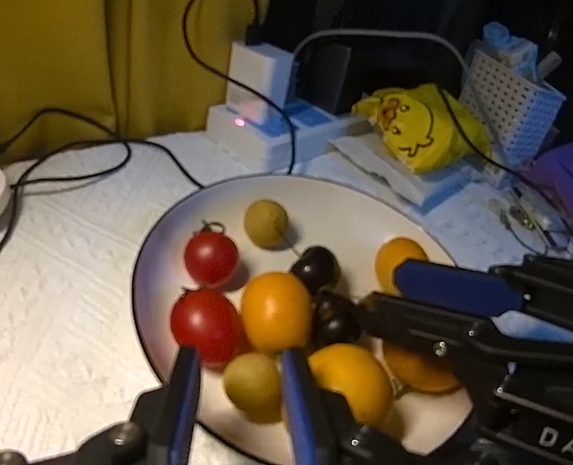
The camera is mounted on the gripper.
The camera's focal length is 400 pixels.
**Depth to pixel (160, 456), please.**
It's 69 mm away.

**How far does pixel (135, 244) lie from the point of view of this shot?**
Looks like 214 mm.

**In terms of distance to the camera, which is greater: pixel (174, 73) or pixel (39, 31)?**
Pixel (174, 73) is deeper.

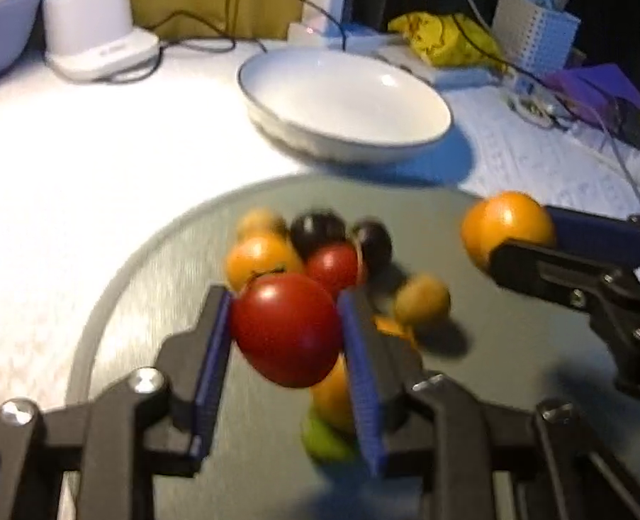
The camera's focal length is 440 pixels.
**Depth to pixel (506, 242), please.**
It's 144 mm away.

**How far does pixel (149, 282) lie from the point of view of this shot?**
Looks like 193 mm.

**In terms of distance to the camera, which is greater: pixel (122, 38) or pixel (212, 240)?**
Pixel (122, 38) is deeper.

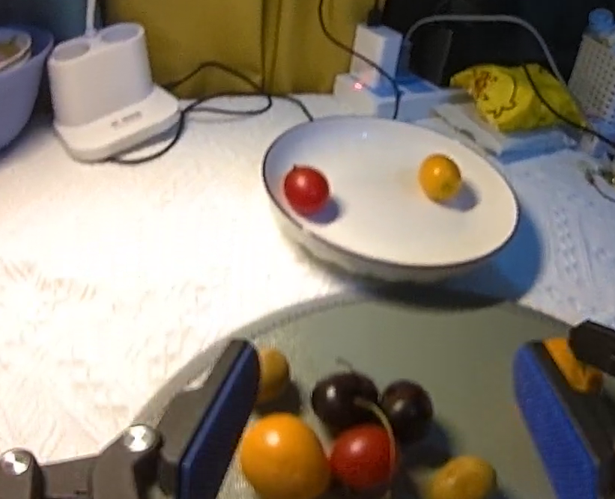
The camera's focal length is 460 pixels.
**Depth to pixel (568, 273), please.**
It's 290 mm away.

**How far does pixel (338, 455) lie from the point of view of this shot?**
Looks like 164 mm.

**In terms of distance to the camera, which is greater: pixel (522, 105) or pixel (180, 223)?**
Pixel (522, 105) is deeper.

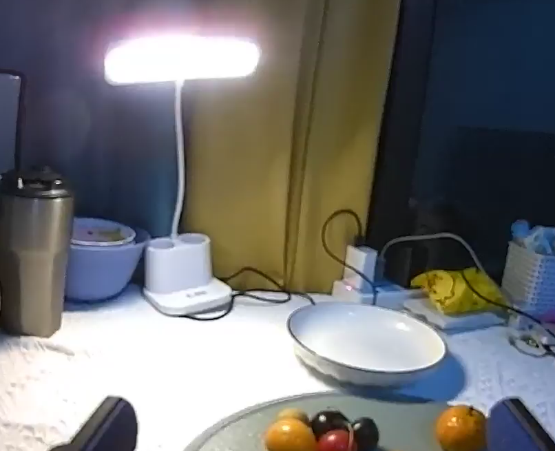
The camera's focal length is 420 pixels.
**Depth to pixel (245, 328), please.**
It's 493 mm away.

**How far does pixel (107, 206) lie from the point of view of this shot?**
Looks like 587 mm.

**In terms of distance to the camera, which is greater: pixel (483, 54) or pixel (288, 308)?**
Pixel (483, 54) is deeper.

